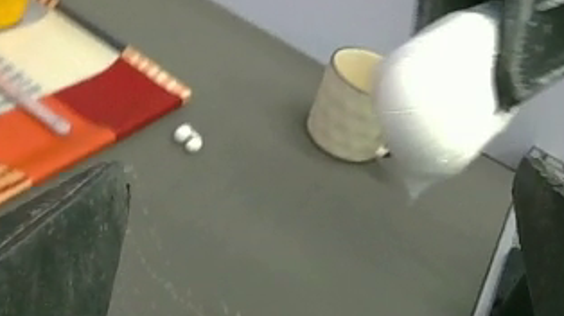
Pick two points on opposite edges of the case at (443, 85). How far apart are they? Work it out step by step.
Actual size ≈ 3.7 cm
Opposite edges: (416, 35), (480, 154)
Size in the image = sqrt((480 - 416)^2 + (154 - 35)^2) = 135 px
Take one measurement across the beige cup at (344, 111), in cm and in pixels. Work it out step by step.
Actual size ≈ 11.4 cm
Opposite edges: (340, 49), (349, 162)
Size in the image = sqrt((349 - 340)^2 + (162 - 49)^2) = 113 px
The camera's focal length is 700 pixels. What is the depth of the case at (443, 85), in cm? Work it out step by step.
Distance from the camera = focal length * actual size / size in the image = 700 * 3.7 / 135 = 19.2 cm
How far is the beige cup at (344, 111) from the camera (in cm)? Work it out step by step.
Distance from the camera = focal length * actual size / size in the image = 700 * 11.4 / 113 = 70.6 cm
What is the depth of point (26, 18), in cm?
71.2
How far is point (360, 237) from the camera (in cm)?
62.9
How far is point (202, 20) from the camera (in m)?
0.843
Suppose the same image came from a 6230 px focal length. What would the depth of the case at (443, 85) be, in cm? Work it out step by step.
Distance from the camera = focal length * actual size / size in the image = 6230 * 3.7 / 135 = 170.7 cm
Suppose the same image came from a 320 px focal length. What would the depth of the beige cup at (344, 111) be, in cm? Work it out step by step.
Distance from the camera = focal length * actual size / size in the image = 320 * 11.4 / 113 = 32.3 cm
